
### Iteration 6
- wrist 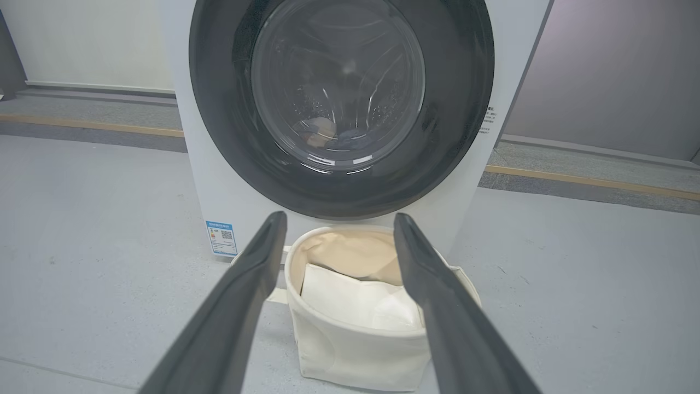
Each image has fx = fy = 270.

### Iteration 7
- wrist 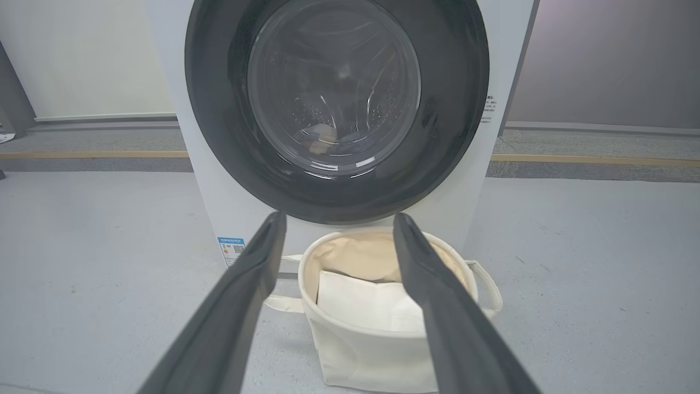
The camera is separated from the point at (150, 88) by 148.7 cm.

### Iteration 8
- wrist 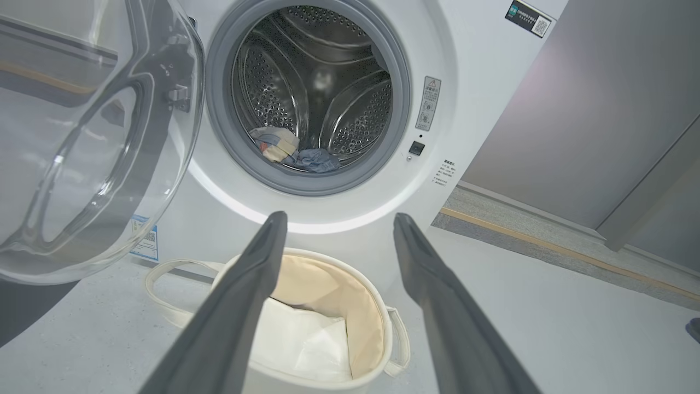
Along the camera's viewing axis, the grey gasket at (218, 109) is 44.0 cm out.
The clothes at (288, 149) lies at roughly 55.3 cm from the camera.

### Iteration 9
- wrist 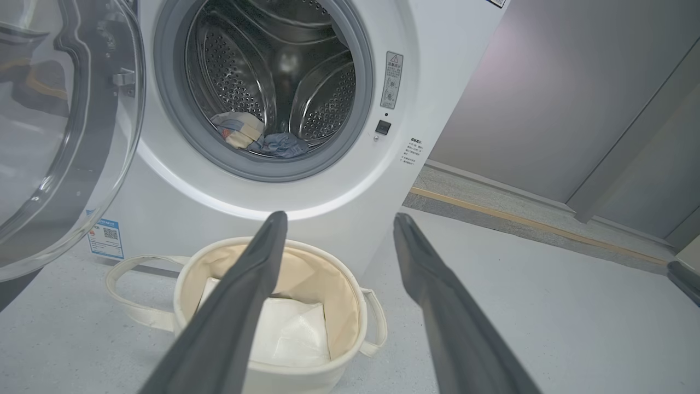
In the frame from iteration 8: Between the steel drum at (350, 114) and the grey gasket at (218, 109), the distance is 38.4 cm.
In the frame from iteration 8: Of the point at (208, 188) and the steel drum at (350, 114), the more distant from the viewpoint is the steel drum at (350, 114).
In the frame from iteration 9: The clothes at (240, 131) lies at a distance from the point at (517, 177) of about 162.1 cm.
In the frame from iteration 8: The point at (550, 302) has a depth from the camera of 105.0 cm.
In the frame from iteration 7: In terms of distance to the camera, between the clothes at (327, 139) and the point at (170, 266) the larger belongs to the point at (170, 266).
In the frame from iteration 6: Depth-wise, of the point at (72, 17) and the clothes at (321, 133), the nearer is the clothes at (321, 133).
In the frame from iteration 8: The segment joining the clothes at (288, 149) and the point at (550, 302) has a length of 118.6 cm.
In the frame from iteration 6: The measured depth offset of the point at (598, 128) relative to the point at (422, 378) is 82.6 cm.
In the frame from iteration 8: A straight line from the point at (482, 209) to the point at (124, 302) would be 136.8 cm long.
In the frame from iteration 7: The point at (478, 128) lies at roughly 46.6 cm from the camera.
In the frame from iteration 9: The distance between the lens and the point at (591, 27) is 116.2 cm.
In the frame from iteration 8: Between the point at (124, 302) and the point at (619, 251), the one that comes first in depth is the point at (124, 302).
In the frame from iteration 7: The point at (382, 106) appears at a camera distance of 49.4 cm.
